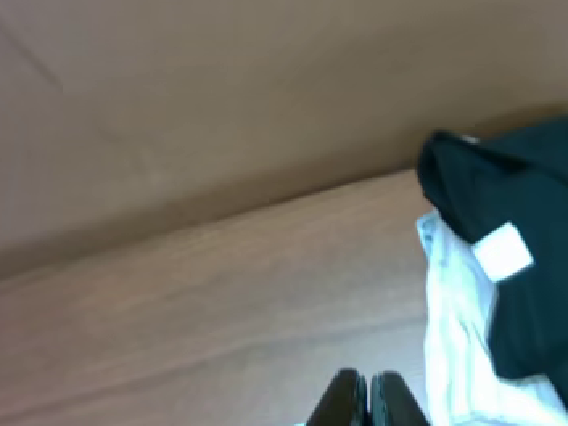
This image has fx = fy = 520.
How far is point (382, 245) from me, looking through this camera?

53.7 cm.

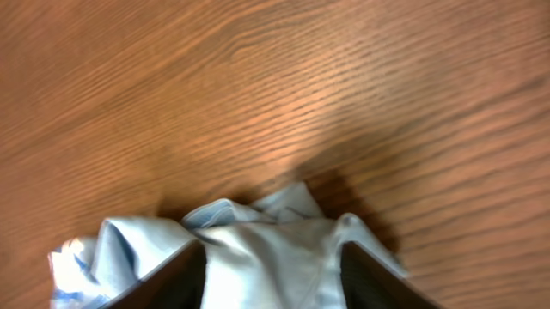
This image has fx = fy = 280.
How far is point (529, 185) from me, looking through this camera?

15.1 cm.

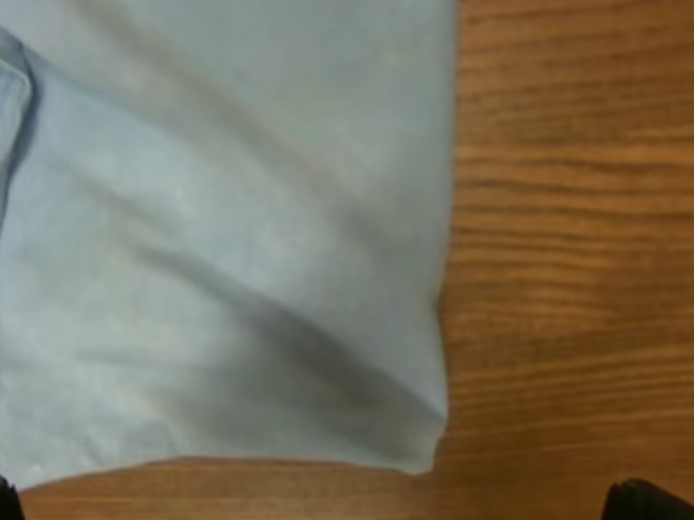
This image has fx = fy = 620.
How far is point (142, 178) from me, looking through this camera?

23.2 cm.

